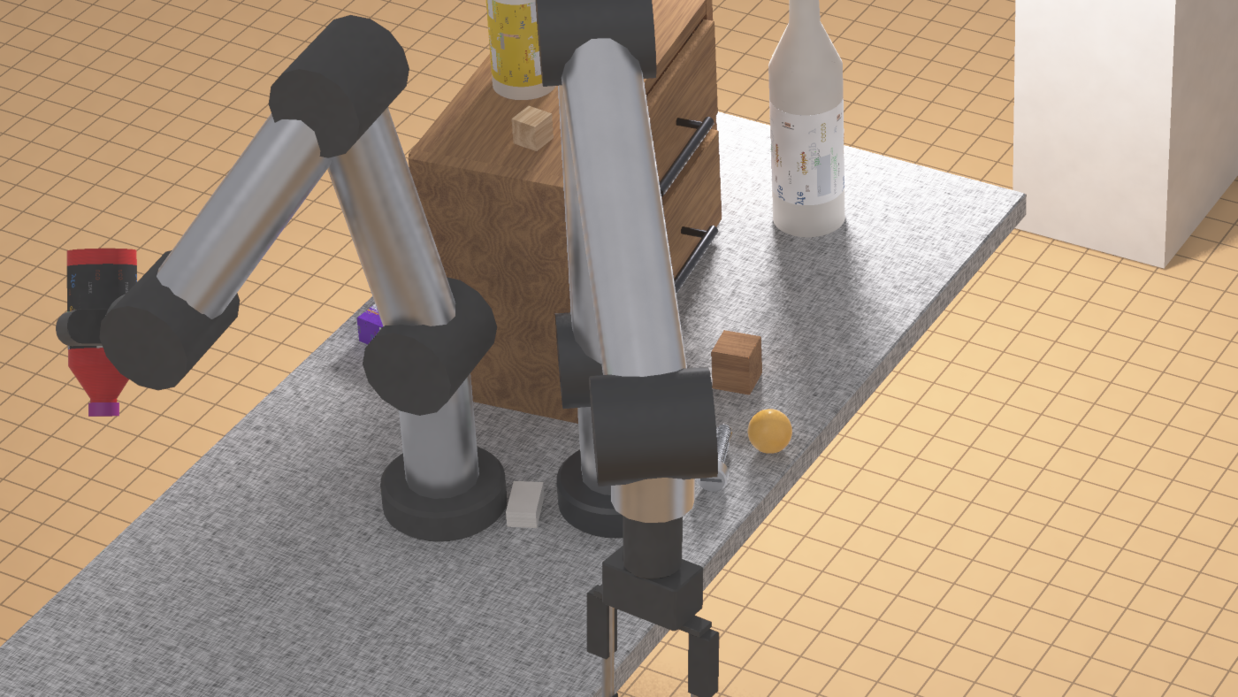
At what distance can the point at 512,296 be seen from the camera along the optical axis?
3.706 m

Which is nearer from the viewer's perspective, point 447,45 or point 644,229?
point 644,229

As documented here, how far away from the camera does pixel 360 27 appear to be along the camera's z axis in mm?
3424

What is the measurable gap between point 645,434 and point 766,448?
0.674 meters

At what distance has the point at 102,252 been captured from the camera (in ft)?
12.164

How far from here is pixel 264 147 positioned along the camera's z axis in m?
3.419

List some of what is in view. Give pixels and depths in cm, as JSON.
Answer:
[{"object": "block", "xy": [532, 128], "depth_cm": 364.5}]

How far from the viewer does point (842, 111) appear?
3952 millimetres

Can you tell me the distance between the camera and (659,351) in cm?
306.8

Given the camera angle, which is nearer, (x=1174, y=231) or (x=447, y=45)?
(x=1174, y=231)

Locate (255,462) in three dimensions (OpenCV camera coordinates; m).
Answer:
(-0.354, 0.110, 3.740)

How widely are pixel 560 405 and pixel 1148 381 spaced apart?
125.8 centimetres

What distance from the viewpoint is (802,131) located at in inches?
154.92

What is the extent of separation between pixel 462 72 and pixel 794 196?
155.7cm

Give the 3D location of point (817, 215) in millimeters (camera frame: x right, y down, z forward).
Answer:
(206, -138, 3996)

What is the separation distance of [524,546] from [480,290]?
26.6 centimetres

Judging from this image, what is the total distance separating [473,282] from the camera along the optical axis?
3.715 meters
